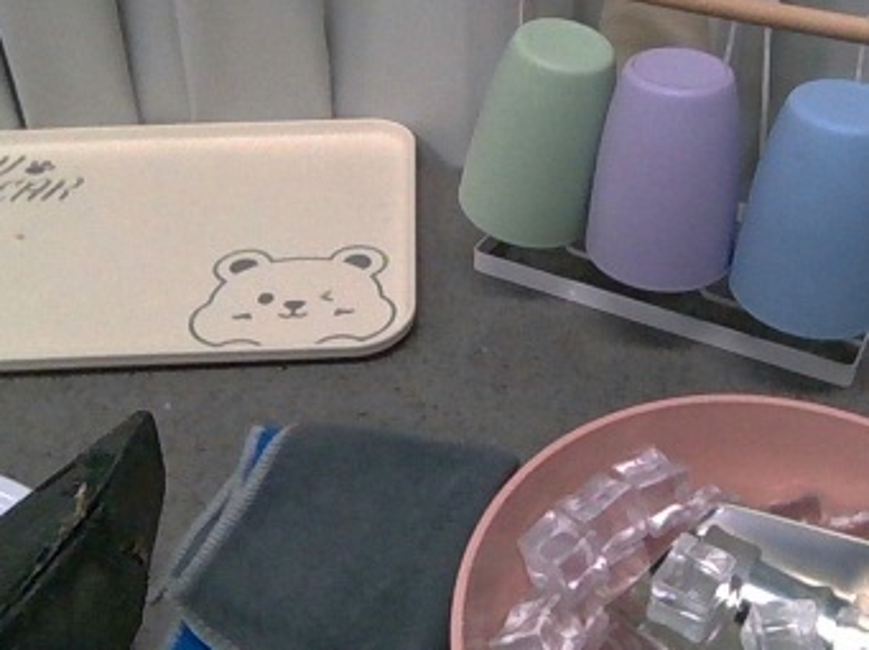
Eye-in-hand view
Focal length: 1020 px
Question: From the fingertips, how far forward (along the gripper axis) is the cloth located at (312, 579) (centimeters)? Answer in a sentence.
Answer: The remaining forward travel before the fingers are even with the cloth located at (312, 579) is 20.7 centimeters.

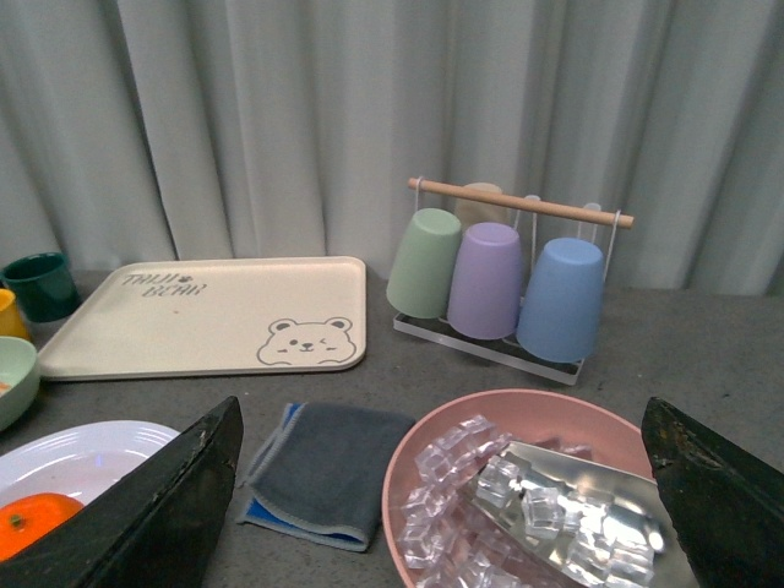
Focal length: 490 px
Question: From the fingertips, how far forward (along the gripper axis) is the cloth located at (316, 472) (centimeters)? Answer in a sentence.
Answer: The remaining forward travel before the fingers are even with the cloth located at (316, 472) is 21.3 centimeters.

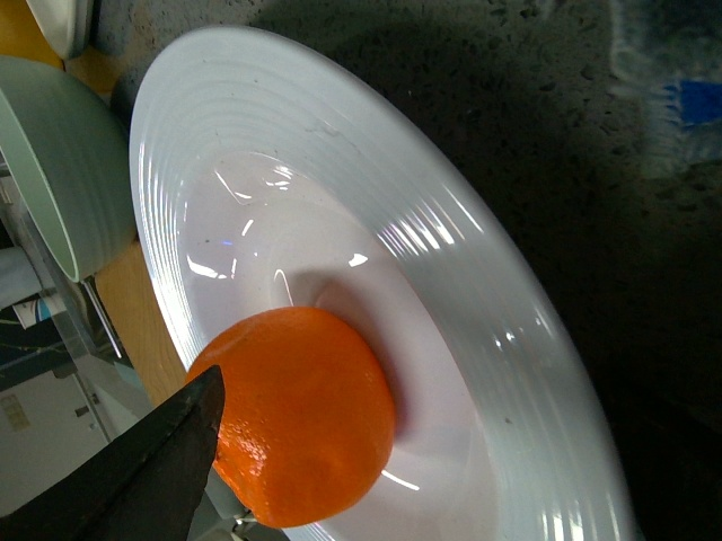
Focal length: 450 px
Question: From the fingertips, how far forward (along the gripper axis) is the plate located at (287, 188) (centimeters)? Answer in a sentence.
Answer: The remaining forward travel before the fingers are even with the plate located at (287, 188) is 5.9 centimeters.

